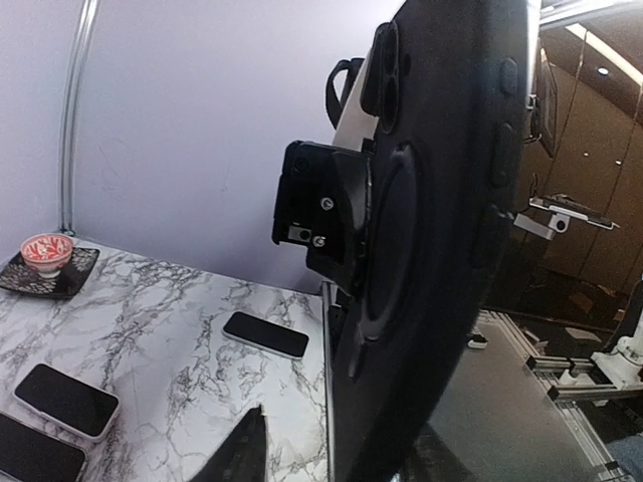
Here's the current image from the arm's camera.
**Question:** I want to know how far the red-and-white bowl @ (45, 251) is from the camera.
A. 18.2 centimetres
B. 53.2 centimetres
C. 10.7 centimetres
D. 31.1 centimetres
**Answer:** B

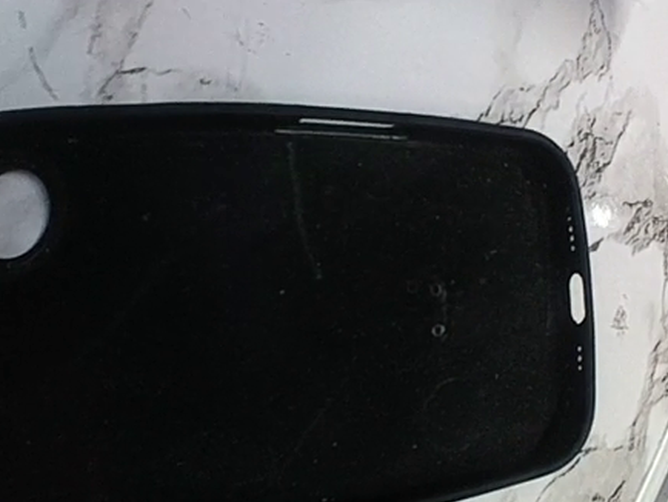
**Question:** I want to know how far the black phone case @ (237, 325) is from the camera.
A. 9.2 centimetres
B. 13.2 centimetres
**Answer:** A

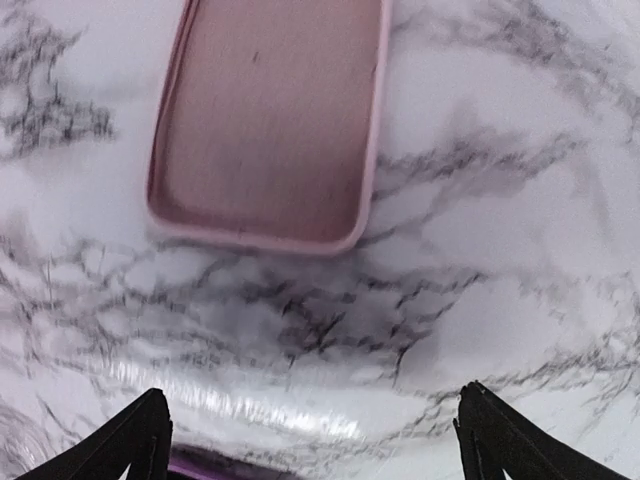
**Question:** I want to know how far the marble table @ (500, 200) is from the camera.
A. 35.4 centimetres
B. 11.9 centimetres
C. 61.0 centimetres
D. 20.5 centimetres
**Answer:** B

